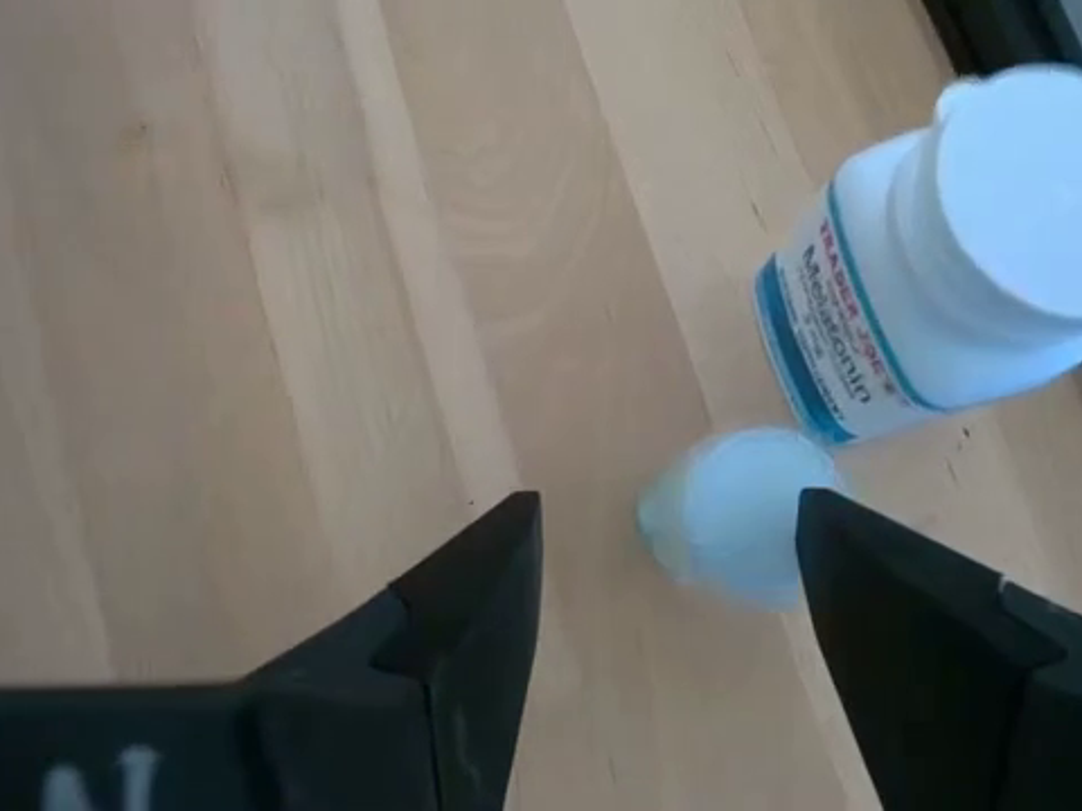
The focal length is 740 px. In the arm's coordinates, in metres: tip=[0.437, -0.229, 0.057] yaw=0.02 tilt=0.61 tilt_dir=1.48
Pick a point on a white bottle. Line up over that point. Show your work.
White bottle: pixel (990, 235)
Spot straight below the gripper: (682, 528)
Error right in the picture ≈ 0.039 m
Error up in the picture ≈ 0.037 m
Picture right, in the arm's axes = (cos(yaw), sin(yaw)) = (cos(0.02), sin(0.02)) = (1.000, 0.020)
Picture up, in the arm's axes = (-sin(yaw), cos(yaw)) = (-0.020, 1.000)
Move = error right × picture right + error up × picture up = 0.039 × (1.000, 0.020) + 0.037 × (-0.020, 1.000) = (0.038, 0.038) m
New position = tip + move = (0.437, -0.229) + (0.038, 0.038) = (0.475, -0.191) m
Length of the move = √(0.038² + 0.038²) = 0.054 m
Lined up before moving (within 0.02 m)? 0.054 ≥ 0.02, so no
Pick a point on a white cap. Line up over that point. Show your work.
White cap: pixel (1056, 194)
Spot straight below the gripper: (682, 528)
Error right in the picture ≈ 0.048 m
Error up in the picture ≈ 0.043 m
Picture right, in the arm's axes = (cos(yaw), sin(yaw)) = (cos(0.02), sin(0.02)) = (1.000, 0.020)
Picture up, in the arm's axes = (-sin(yaw), cos(yaw)) = (-0.020, 1.000)
Move = error right × picture right + error up × picture up = 0.048 × (1.000, 0.020) + 0.043 × (-0.020, 1.000) = (0.047, 0.044) m
New position = tip + move = (0.437, -0.229) + (0.047, 0.044) = (0.484, -0.185) m
Length of the move = √(0.047² + 0.044²) = 0.064 m
Lined up before moving (within 0.02 m)? 0.064 ≥ 0.02, so no
